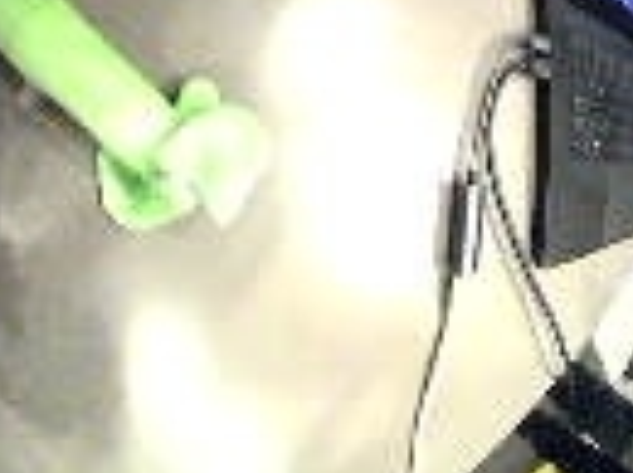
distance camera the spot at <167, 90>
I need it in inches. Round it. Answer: 6
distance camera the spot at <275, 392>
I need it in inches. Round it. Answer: 8
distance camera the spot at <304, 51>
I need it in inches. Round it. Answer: 7
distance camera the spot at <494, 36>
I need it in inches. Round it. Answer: 9
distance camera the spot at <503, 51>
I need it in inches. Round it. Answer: 9
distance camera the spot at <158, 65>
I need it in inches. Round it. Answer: 6
